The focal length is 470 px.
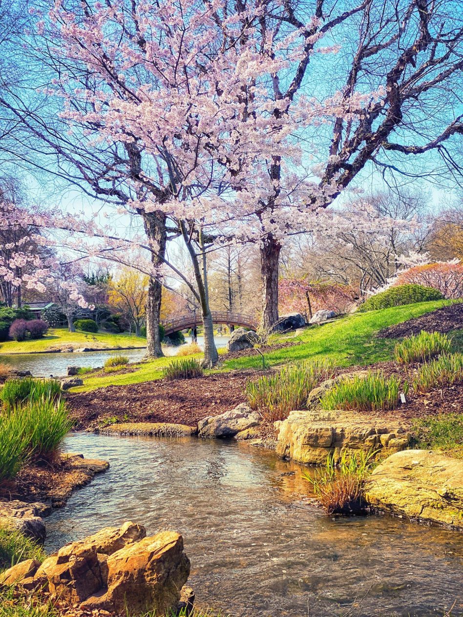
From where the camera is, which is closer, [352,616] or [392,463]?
[352,616]

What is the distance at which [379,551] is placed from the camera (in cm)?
389

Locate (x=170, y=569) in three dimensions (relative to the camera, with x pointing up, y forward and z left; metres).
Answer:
(-1.46, 2.63, 0.34)

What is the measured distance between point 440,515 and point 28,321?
1535 inches

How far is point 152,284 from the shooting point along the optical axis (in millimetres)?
19406

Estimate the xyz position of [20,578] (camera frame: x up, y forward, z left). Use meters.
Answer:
(-1.51, 2.63, 1.18)

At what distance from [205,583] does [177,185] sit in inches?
386

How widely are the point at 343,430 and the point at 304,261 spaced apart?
105 ft

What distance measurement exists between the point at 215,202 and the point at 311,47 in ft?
20.0

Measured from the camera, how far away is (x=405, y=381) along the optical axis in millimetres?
7660

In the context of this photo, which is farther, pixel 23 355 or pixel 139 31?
pixel 23 355

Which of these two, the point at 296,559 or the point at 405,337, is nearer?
the point at 296,559

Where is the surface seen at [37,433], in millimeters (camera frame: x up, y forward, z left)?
(-1583, 5949, 2447)

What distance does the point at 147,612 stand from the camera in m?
2.54

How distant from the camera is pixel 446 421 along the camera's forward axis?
6.31 meters

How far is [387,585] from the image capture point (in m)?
3.34

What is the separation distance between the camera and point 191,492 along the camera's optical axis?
5.38 metres

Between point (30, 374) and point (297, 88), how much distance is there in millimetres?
14046

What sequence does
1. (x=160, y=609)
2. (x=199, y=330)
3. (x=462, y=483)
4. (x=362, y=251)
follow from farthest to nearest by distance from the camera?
(x=199, y=330)
(x=362, y=251)
(x=462, y=483)
(x=160, y=609)

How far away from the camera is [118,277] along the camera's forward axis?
49.7 meters

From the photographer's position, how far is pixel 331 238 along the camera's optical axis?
18.6 metres

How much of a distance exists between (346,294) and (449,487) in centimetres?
2684

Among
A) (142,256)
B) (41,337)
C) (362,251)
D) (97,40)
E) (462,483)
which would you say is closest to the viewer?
(462,483)
